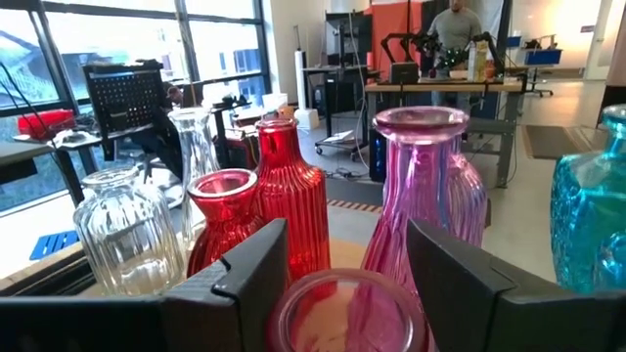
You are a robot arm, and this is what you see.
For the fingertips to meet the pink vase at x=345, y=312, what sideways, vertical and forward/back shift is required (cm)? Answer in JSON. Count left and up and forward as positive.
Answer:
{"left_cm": 0.3, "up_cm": -0.8, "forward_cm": -2.9}
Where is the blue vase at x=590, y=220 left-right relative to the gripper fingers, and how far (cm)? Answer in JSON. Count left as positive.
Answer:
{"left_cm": -12.9}
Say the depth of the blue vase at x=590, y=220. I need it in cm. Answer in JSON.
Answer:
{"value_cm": 16.2}
